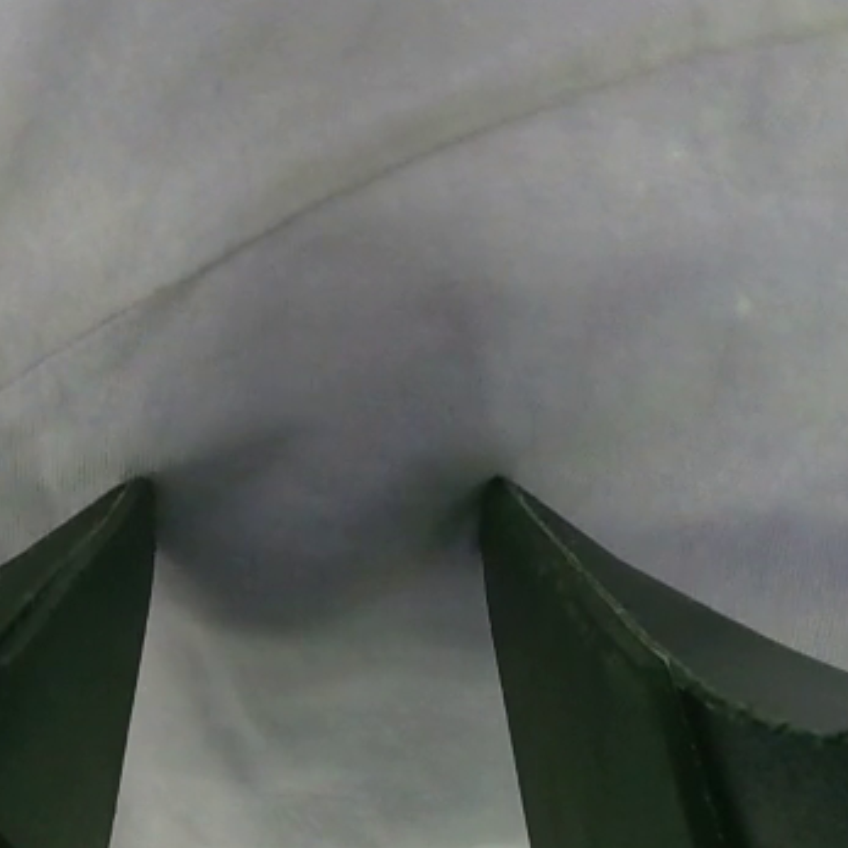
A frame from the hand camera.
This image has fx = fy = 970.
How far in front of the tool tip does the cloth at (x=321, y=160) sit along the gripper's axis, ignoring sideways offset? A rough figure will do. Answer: 0.03 m more.
